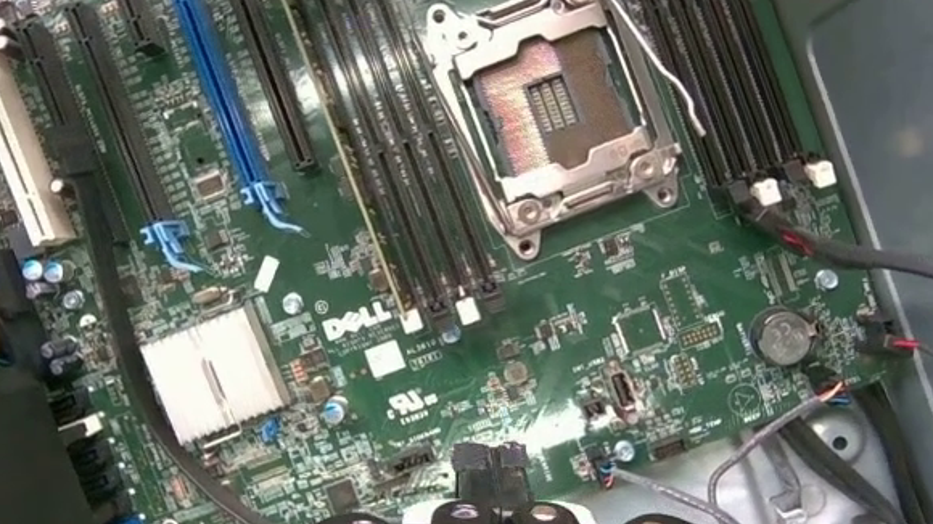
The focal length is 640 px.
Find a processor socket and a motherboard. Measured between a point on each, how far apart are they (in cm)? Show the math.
Processor socket: pixel (547, 90), depth ≈ 24.0 cm
Motherboard: pixel (401, 151), depth ≈ 24.0 cm
Offset across the image ≈ 6.0 cm
Depth offset = 24.0 − 24.0 = 0.0 cm
Straight-line distance = √(offset across the image² + depth offset²) = √(6.0² + 0.0²) = 6.0 cm
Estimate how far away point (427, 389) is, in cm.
25.0
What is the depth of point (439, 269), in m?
0.24
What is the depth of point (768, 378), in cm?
24.5
